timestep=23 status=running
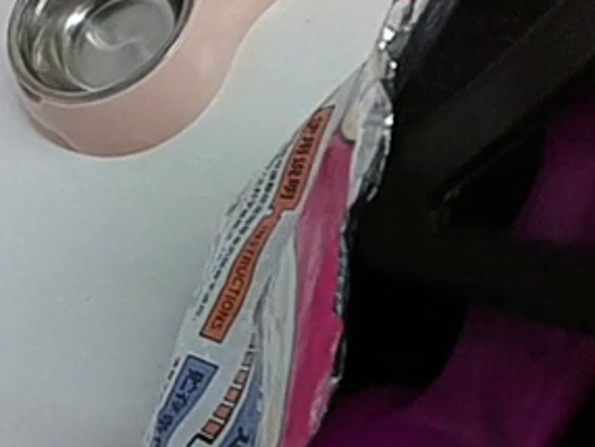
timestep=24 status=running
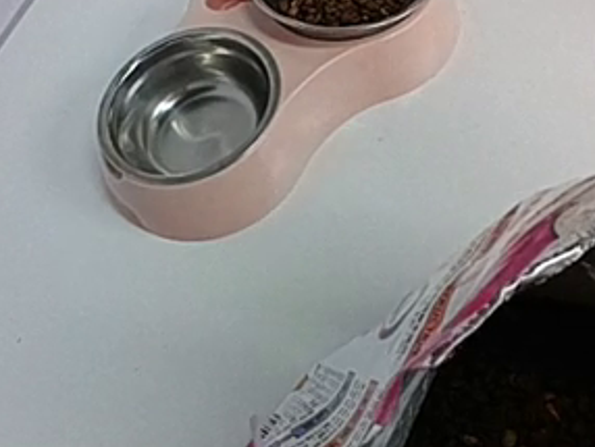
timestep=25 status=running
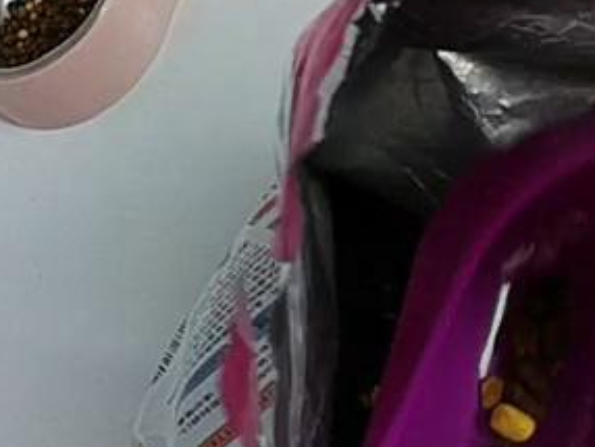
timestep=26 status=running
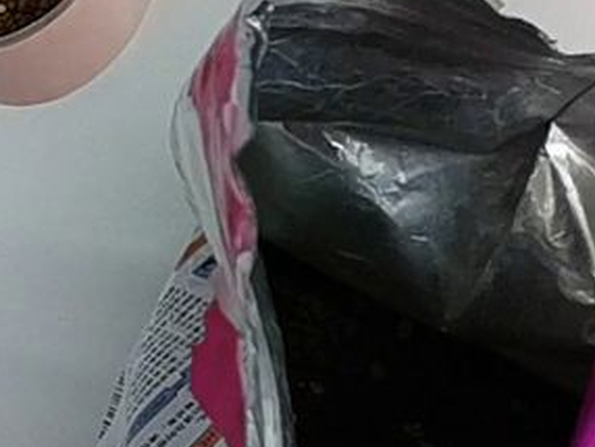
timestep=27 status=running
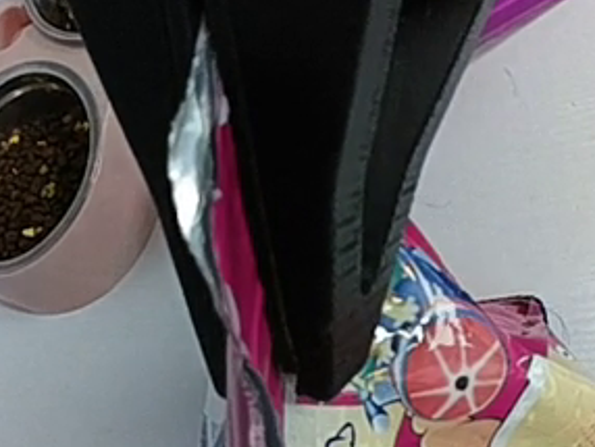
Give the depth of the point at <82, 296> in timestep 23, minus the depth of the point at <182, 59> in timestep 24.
-7.7 cm

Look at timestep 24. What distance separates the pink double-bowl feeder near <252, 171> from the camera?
About 46.0 cm

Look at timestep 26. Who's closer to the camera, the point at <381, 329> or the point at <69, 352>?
The point at <381, 329>

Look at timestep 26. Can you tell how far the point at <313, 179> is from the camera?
About 16.9 cm

